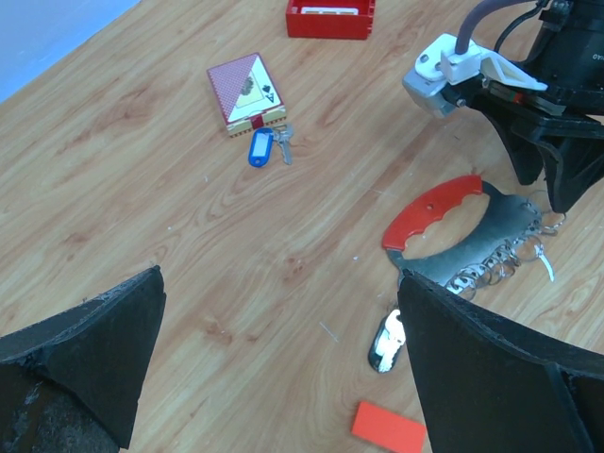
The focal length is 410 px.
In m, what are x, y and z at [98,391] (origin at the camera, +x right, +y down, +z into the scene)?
(-0.048, 0.039, 0.094)

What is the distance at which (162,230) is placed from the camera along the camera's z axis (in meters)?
0.400

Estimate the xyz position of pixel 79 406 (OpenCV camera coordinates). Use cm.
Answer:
(-4.8, 3.9, 8.5)

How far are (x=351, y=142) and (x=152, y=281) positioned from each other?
0.330m

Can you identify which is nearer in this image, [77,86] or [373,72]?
[373,72]

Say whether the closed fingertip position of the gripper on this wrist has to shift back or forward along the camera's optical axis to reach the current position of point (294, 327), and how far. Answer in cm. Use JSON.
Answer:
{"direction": "forward", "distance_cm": 20.1}

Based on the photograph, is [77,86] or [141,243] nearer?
[141,243]

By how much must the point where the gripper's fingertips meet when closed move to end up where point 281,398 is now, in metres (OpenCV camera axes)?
(-0.009, 0.120, 0.177)

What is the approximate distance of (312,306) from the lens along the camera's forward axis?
0.357m

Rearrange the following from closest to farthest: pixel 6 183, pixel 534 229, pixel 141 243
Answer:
pixel 534 229
pixel 141 243
pixel 6 183

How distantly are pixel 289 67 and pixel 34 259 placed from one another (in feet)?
1.139

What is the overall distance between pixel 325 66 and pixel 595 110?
11.06 inches

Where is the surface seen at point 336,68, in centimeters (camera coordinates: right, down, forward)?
(3.9, -18.3, 47.6)

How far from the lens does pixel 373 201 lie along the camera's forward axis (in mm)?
397

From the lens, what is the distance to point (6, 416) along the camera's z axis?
61 millimetres

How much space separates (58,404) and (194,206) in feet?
1.128

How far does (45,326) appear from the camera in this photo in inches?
3.49

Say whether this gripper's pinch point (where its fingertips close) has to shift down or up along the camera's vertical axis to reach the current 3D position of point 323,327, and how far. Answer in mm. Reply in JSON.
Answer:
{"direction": "down", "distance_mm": 68}

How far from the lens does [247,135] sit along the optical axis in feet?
1.454

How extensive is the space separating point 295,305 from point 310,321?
0.064 feet

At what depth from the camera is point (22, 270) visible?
0.393 meters

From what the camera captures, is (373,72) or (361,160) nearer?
(361,160)

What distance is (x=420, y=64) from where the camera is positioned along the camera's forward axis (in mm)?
285

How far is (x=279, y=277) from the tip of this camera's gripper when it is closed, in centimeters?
22.3

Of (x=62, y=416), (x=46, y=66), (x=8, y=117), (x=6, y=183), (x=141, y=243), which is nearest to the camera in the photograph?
(x=62, y=416)

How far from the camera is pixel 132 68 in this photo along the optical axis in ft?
1.653

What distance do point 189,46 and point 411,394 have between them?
0.468m
